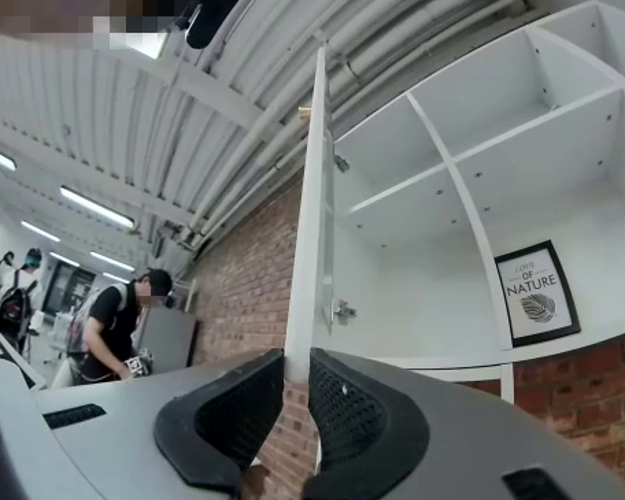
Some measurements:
Locate a door and estimate the distance from the camera (centimetres). (Use "None" if it's out of view.) <313, 245>, 13.2 cm
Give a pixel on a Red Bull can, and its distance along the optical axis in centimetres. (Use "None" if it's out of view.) None
distance the spot at pixel <463, 106> and the spot at pixel <317, 176> It's about 63.9 cm.
